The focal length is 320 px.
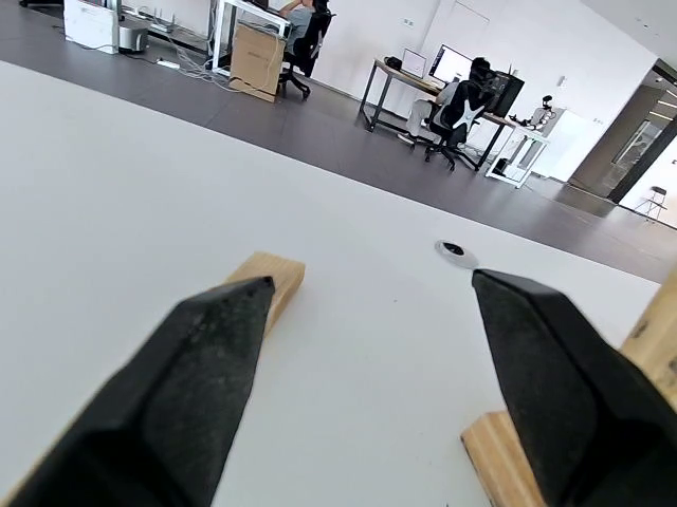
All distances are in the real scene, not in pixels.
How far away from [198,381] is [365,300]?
226 mm

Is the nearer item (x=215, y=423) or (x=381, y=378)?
(x=215, y=423)

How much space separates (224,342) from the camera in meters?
0.070

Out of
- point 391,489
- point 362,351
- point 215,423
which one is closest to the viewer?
point 215,423

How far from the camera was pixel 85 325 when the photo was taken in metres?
0.173

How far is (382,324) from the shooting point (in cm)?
26.5

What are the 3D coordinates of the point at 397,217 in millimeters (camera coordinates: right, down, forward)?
(61, -75, 452)

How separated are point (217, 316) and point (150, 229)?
229 mm

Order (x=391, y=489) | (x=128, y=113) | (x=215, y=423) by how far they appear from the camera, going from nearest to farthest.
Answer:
(x=215, y=423), (x=391, y=489), (x=128, y=113)

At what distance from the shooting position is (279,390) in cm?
18.4

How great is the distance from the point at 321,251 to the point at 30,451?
9.19 inches

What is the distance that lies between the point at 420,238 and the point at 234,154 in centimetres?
26.4

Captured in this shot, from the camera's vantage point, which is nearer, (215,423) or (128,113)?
(215,423)

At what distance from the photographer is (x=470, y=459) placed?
0.647ft

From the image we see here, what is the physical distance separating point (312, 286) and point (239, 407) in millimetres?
192

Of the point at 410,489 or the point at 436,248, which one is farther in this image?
the point at 436,248

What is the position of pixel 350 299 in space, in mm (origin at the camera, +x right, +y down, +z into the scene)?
(-3, 26, 276)

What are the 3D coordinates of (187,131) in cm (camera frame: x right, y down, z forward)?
(-21.4, -17.8, 41.2)

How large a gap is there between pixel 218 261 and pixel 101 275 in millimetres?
72

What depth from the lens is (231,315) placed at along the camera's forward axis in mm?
74

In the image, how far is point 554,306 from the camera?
0.066 m

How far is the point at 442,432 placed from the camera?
0.206 meters

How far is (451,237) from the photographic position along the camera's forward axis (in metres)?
0.468
